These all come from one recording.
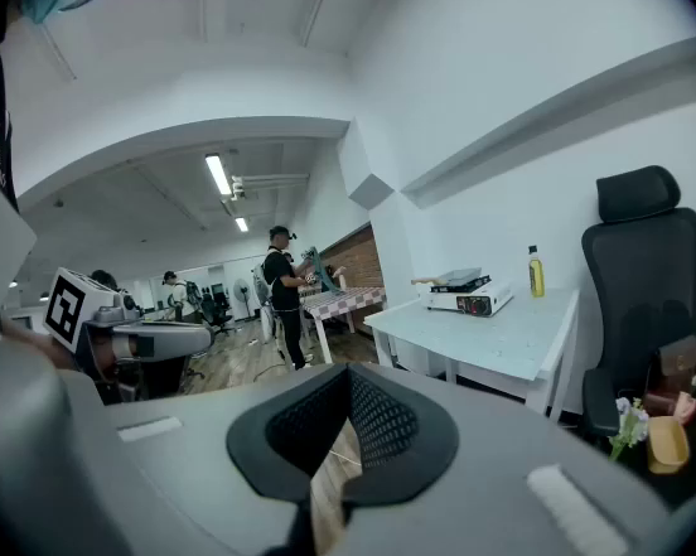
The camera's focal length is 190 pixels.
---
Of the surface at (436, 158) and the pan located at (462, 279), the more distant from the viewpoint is the surface at (436, 158).
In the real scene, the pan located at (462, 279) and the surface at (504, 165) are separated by 60 cm, point to point.
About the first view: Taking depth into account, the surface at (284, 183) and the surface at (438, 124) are 295 cm apart.
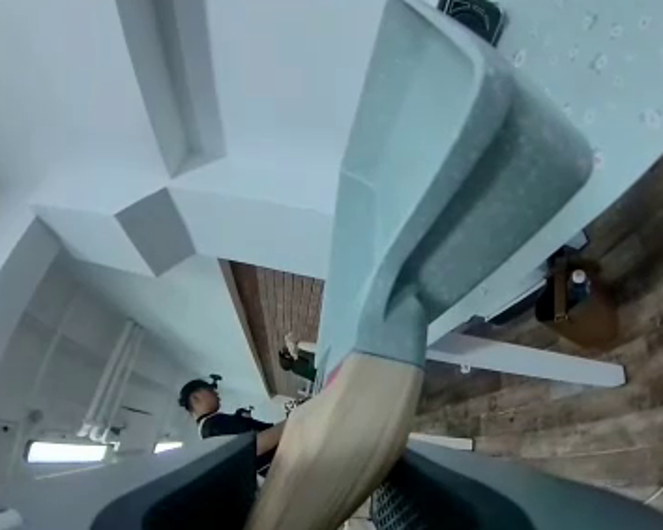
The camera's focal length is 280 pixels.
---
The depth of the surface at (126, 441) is 262 cm.
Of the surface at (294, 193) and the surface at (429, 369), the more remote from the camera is the surface at (429, 369).
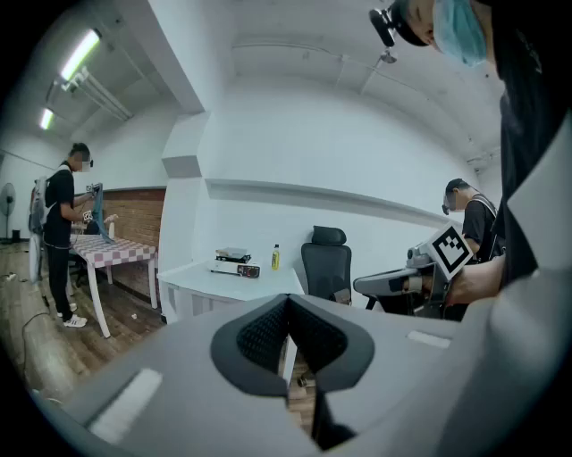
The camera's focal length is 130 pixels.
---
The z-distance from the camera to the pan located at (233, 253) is 79 cm.
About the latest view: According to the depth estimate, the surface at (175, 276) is 57 cm from the camera.
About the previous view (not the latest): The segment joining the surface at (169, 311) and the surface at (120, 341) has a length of 116 cm.
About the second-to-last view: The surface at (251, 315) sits 201 cm from the camera.
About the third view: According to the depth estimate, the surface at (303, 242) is 120 cm from the camera.
